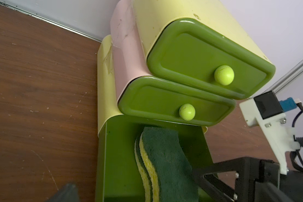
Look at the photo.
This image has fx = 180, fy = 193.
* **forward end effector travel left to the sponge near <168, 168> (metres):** 0.125
